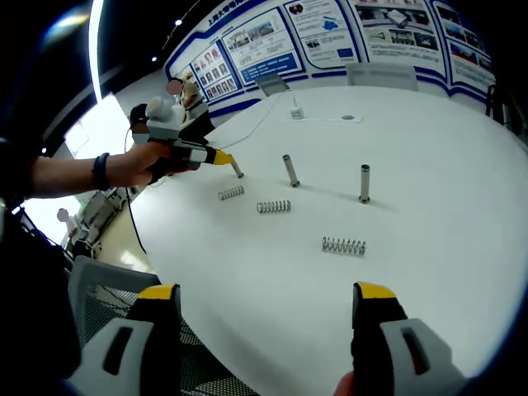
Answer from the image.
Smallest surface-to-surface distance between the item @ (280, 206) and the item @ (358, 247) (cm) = 7.5
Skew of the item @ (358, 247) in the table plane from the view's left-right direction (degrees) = 23
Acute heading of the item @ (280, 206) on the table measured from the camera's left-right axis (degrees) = 8
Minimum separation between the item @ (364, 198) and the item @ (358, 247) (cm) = 6.2
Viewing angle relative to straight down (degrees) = 51
